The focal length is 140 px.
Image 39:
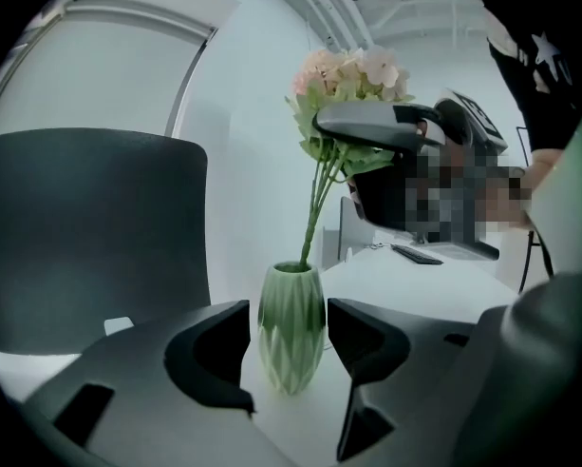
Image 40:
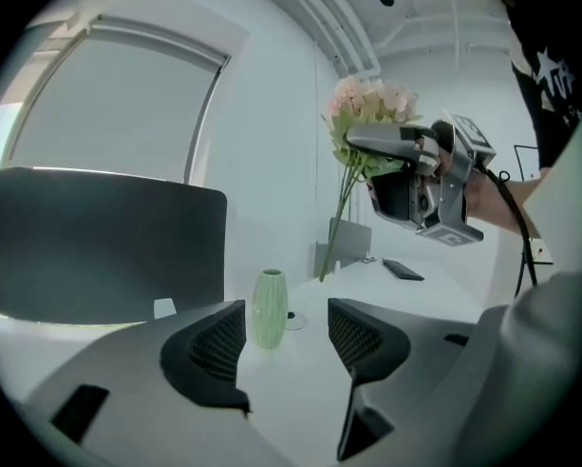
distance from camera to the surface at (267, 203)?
Approx. 45.4 centimeters
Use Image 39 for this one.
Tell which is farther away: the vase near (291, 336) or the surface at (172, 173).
The surface at (172, 173)
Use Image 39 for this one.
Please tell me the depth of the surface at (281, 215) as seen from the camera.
Approx. 40.0 centimeters
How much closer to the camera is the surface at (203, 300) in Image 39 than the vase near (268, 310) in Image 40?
3.1 centimeters
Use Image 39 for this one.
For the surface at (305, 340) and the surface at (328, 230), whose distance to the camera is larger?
The surface at (328, 230)
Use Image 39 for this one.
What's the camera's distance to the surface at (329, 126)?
Approx. 9.6 centimeters
